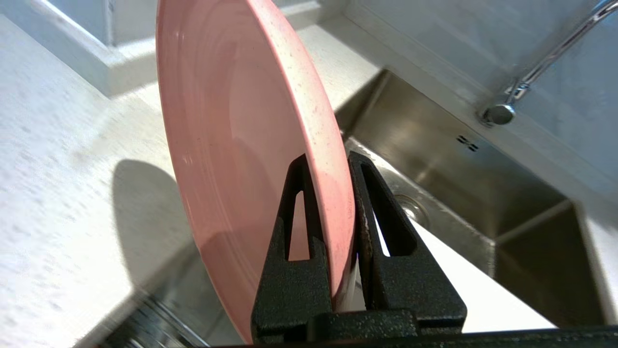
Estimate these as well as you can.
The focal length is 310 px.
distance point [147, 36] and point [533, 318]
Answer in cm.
58.0
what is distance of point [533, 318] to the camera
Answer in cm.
38.6
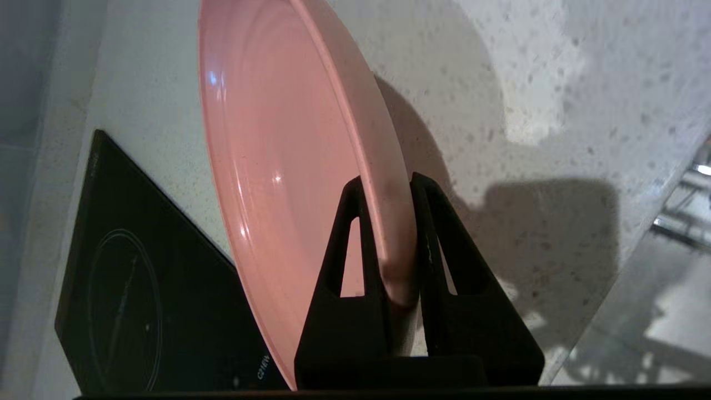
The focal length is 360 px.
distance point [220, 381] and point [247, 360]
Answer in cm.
4.1
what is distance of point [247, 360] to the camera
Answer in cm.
28.0
